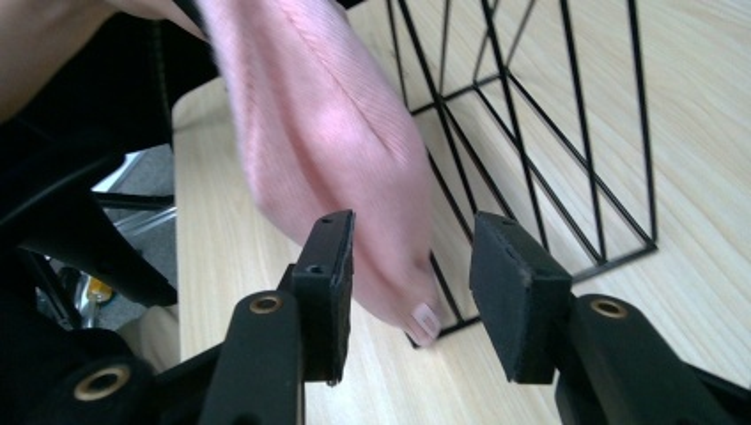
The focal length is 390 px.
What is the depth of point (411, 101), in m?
0.351
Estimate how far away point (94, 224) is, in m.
0.461
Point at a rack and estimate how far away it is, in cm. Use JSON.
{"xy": [549, 133], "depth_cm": 29.3}
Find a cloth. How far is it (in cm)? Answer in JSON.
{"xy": [328, 133], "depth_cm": 14.0}
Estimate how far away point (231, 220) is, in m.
0.349
